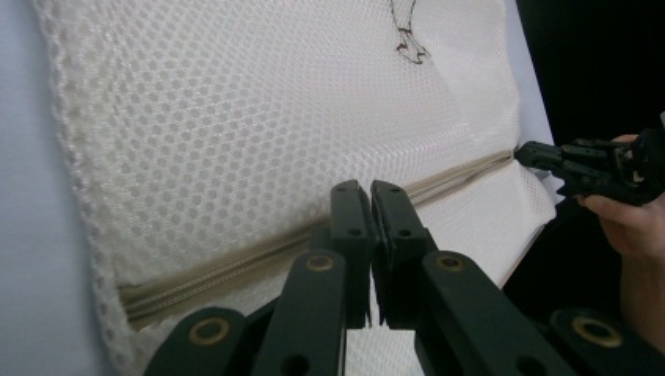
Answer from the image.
Tell me the distance between the surface at <416, 303> and the surface at <90, 16>. Give it in centimeters. Return JSON.
=> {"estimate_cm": 12.3}
Tell me the distance between the surface at <123, 301> and the surface at <140, 72>. Give it in centimeters. Return JSON.
=> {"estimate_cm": 5.8}
Tell me the distance between the surface at <540, 155> and the surface at <588, 160>. Give it in centimeters. Return JSON.
=> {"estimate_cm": 5.1}
What's the camera's distance to the surface at <588, 160>, in centimeters? Return JSON.
=> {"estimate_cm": 34.7}
Tell me the distance from the camera to the surface at <90, 16>. Give it in centimeters. Return JSON.
=> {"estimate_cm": 10.1}
Along the viewing direction, how far away is the surface at <287, 57>, in centimeters? Return JSON.
=> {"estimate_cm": 15.8}
Compared with the surface at <140, 72>, is the surface at <540, 155> closer to the camera? Return JSON.
=> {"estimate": false}
